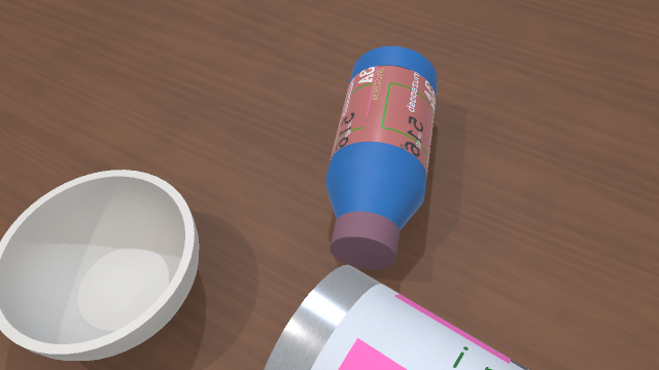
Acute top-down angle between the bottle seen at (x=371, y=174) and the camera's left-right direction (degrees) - 79°
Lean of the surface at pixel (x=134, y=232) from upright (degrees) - 48°
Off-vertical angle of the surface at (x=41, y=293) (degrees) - 35°
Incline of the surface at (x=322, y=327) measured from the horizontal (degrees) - 5°
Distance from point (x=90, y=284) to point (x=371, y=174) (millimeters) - 150 millimetres
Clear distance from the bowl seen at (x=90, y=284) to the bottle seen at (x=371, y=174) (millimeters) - 59 millimetres
